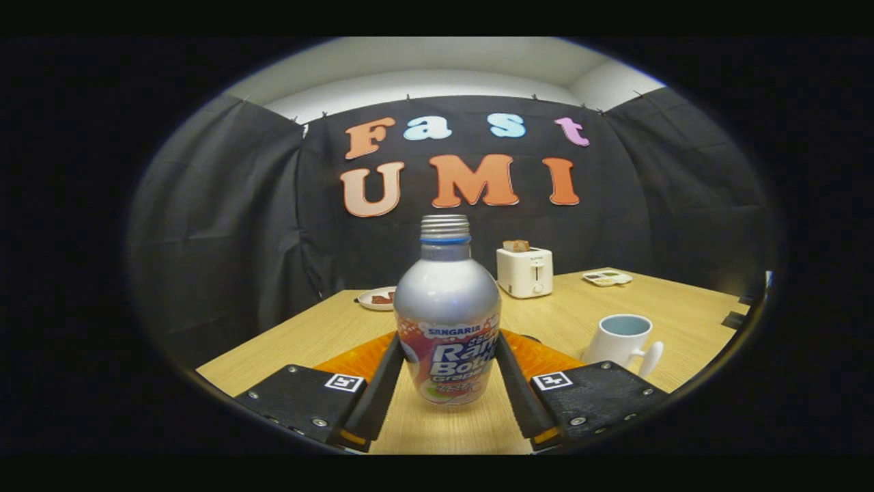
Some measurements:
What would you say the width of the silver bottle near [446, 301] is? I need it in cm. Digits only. 5.7
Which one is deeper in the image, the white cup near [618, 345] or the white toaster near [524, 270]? white toaster
